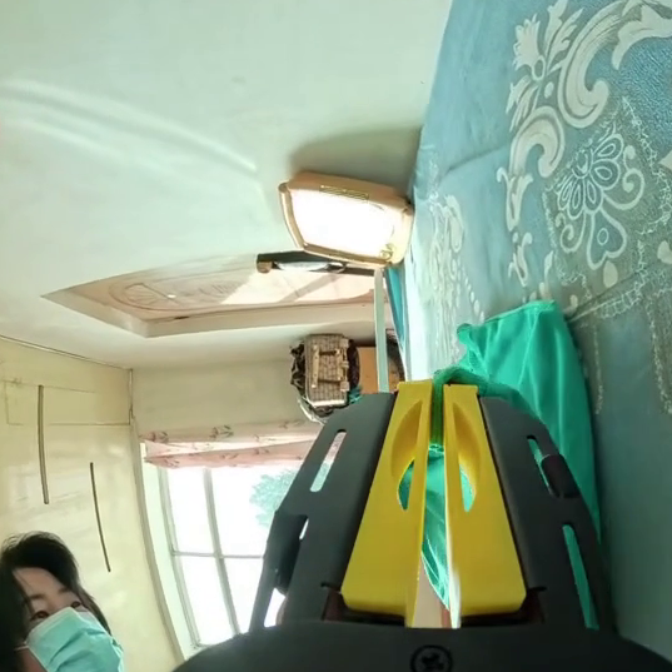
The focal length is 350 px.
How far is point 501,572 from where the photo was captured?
0.05 meters

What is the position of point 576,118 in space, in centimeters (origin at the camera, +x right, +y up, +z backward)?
(14.4, 15.3, -17.4)

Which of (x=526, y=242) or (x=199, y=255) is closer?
(x=526, y=242)

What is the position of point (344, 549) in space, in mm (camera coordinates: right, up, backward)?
(0, -43, -63)

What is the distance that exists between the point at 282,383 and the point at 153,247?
7.151ft

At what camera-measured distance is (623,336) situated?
143 millimetres

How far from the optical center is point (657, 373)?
0.12 meters

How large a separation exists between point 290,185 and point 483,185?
619 millimetres

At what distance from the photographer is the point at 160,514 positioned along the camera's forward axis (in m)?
3.42

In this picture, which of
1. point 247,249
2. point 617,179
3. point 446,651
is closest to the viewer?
point 446,651

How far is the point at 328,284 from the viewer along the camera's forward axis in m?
1.93

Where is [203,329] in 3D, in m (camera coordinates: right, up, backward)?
(-0.919, 0.062, -2.402)

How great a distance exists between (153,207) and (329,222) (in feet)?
1.81

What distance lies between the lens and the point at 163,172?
0.86 metres

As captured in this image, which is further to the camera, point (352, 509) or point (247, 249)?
point (247, 249)

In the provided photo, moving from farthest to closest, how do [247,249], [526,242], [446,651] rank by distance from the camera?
1. [247,249]
2. [526,242]
3. [446,651]

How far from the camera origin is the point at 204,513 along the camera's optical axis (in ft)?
11.12

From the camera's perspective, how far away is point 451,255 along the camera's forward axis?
0.53m

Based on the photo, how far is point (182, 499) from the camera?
135.98 inches

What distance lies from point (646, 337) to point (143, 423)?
13.185 ft

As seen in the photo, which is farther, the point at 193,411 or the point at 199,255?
the point at 193,411

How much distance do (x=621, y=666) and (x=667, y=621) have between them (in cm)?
14.2

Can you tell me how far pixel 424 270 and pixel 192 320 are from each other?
2.03 metres
